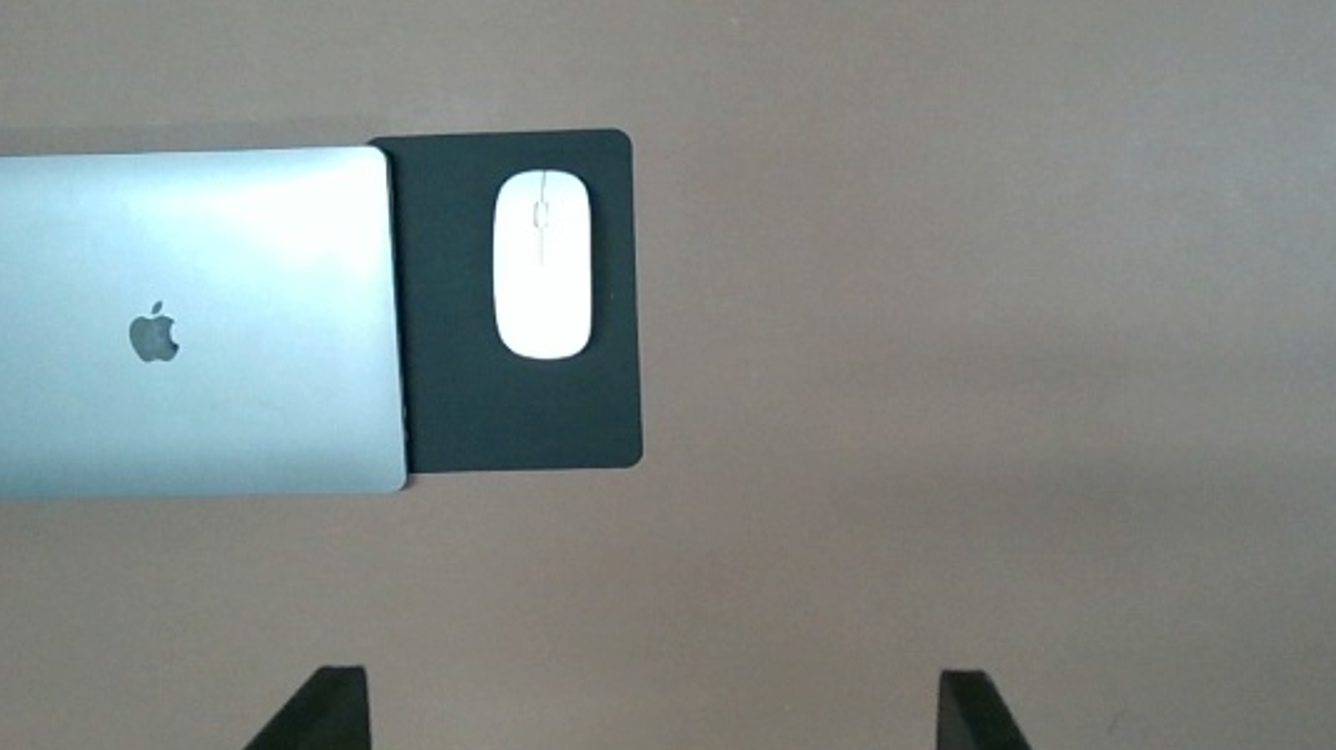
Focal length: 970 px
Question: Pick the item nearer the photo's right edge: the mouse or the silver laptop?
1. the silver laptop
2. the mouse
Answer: 2

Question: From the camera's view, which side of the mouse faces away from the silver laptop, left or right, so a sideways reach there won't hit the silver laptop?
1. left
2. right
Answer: 2

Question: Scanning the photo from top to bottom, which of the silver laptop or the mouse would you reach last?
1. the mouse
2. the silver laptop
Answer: 2

